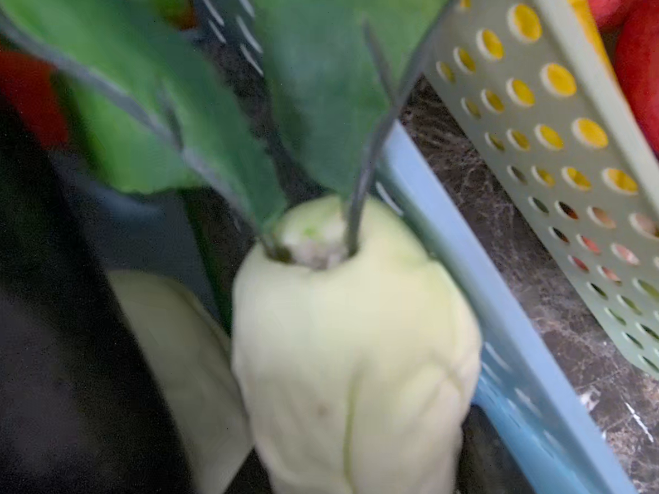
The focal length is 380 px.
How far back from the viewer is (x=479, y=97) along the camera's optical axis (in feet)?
0.376

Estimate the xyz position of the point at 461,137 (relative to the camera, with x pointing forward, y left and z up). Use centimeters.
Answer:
(15.1, -5.7, 4.4)

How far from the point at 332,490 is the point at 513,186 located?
12.2 cm

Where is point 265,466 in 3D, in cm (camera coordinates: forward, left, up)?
(7.0, 1.0, -3.5)

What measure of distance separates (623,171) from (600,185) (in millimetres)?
14

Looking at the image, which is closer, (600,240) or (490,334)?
(490,334)

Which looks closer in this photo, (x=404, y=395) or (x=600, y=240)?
(x=404, y=395)

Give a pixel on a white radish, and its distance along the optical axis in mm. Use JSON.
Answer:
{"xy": [354, 356], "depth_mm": 62}

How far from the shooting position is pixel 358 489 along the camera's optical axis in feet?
0.216

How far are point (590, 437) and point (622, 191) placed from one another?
0.184ft

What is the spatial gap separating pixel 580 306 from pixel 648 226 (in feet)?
0.317

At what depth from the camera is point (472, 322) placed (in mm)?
68

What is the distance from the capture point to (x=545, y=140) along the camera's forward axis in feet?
0.333

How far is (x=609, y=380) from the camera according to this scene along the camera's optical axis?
0.179 metres

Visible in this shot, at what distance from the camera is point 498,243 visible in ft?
0.525

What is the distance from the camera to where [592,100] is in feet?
0.231

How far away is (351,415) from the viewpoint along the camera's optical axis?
0.063 m

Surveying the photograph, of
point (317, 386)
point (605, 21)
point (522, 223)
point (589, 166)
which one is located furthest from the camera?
point (522, 223)
